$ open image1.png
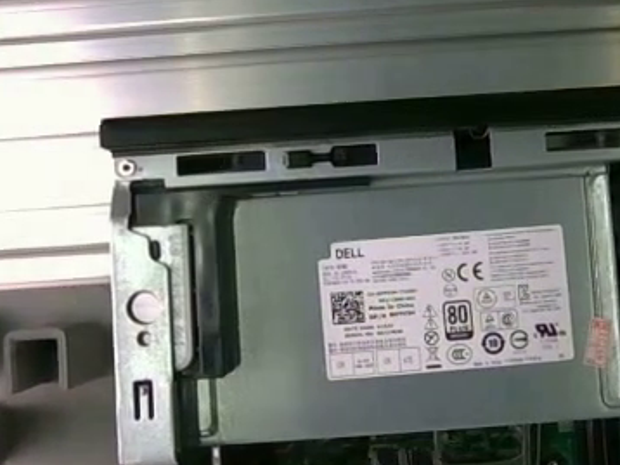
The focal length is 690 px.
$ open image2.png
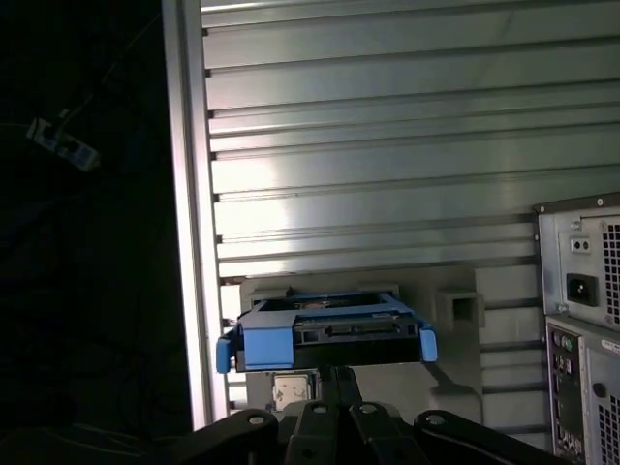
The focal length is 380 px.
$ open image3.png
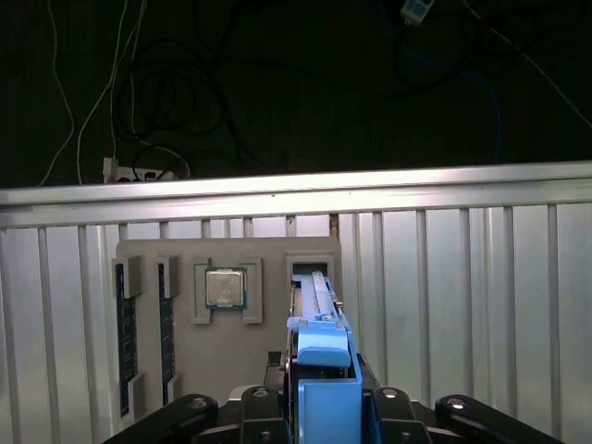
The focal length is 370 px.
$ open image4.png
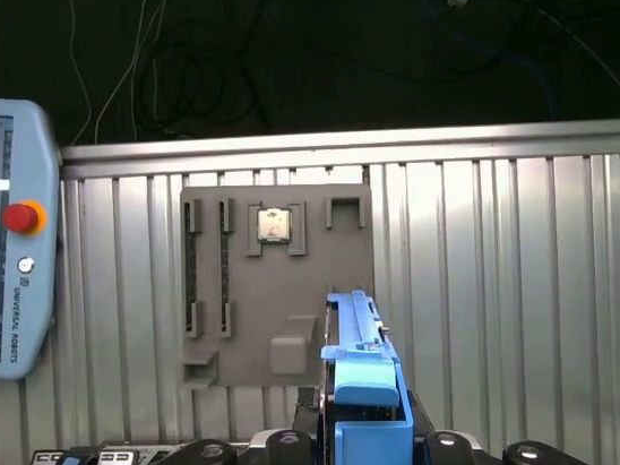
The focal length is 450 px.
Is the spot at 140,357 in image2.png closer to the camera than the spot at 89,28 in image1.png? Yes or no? No.
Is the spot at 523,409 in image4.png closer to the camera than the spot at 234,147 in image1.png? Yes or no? No.
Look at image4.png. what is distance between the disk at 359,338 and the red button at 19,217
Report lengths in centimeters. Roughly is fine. 43 centimeters.
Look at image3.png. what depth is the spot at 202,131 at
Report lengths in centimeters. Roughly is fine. 117 centimeters.
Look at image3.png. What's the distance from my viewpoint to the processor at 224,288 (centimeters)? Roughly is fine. 32 centimeters.
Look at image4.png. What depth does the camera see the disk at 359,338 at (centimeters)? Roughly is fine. 16 centimeters.
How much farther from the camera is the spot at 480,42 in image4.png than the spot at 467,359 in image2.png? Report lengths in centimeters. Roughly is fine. 94 centimeters.
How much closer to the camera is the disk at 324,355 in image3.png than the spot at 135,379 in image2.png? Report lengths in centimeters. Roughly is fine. 109 centimeters.
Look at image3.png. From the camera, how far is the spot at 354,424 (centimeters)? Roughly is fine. 11 centimeters.
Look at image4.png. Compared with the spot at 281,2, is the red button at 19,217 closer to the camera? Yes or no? Yes.
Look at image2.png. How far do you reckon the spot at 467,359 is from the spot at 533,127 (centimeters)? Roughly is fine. 23 centimeters.
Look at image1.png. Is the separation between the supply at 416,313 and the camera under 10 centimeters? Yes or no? No.
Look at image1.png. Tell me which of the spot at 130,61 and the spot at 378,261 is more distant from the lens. The spot at 130,61.
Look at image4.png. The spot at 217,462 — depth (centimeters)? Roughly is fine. 10 centimeters.
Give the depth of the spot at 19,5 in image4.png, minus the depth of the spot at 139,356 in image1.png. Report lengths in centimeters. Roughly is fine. 119 centimeters.
